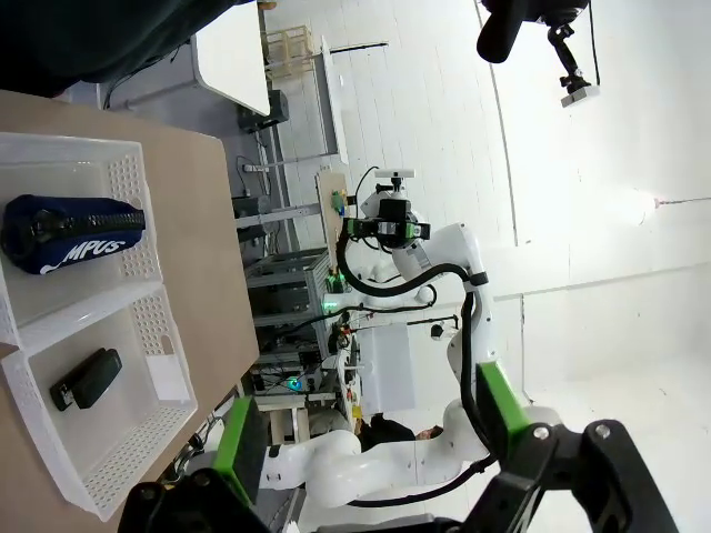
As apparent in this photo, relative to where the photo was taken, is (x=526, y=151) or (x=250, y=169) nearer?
(x=250, y=169)

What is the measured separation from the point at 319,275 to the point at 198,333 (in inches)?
69.42

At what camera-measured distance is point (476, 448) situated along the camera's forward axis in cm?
75.5

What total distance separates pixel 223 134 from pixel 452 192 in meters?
2.14

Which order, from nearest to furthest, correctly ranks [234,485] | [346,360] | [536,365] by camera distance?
[234,485] < [346,360] < [536,365]

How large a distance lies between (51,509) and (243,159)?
329.2 centimetres

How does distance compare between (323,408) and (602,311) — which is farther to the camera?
(602,311)

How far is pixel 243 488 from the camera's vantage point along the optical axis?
107 millimetres

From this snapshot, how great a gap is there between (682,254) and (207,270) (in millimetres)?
4684

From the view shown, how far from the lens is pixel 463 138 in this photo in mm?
3602

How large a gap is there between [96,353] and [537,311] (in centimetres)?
398.6

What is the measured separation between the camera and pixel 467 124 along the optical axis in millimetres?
3573

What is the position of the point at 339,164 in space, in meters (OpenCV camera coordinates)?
(-0.168, -1.038, 3.774)

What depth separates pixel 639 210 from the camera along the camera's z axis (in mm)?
3421

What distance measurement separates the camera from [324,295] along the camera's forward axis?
8.370 feet

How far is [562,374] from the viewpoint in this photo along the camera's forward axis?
3855 millimetres

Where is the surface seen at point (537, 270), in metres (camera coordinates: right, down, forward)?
(1.780, -0.028, 3.722)

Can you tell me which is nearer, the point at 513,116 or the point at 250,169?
the point at 250,169

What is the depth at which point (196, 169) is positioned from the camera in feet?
2.72

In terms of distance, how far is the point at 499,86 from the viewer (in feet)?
11.29

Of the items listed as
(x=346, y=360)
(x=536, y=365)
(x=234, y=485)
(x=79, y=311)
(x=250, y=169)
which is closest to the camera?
(x=234, y=485)

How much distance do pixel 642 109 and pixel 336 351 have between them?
3871mm

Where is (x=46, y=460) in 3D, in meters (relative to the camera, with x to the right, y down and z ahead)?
(-0.354, 0.213, 0.323)
